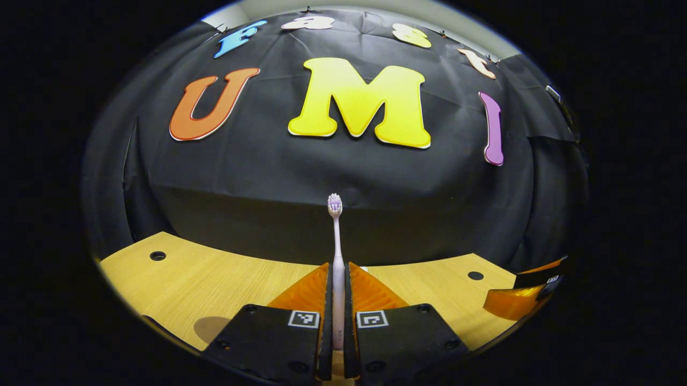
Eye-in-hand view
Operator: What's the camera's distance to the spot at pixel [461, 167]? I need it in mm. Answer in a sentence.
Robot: It's about 411 millimetres away.
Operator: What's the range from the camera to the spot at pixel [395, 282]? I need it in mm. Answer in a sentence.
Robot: It's about 314 millimetres away.
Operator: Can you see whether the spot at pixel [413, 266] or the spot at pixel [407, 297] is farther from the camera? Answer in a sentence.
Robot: My answer is the spot at pixel [413, 266].
